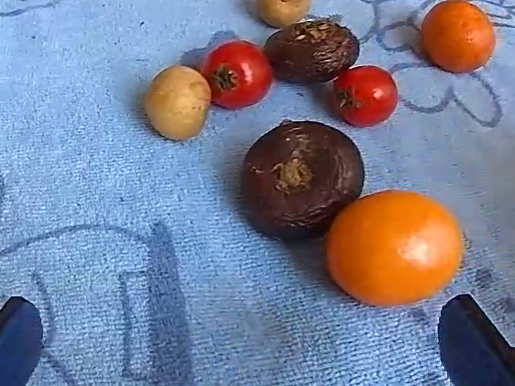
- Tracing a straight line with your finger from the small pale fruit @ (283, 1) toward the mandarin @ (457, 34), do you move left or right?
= right
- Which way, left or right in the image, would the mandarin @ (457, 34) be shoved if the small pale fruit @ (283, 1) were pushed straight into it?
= right
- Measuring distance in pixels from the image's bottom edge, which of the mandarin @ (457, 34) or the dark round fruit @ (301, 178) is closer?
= the dark round fruit
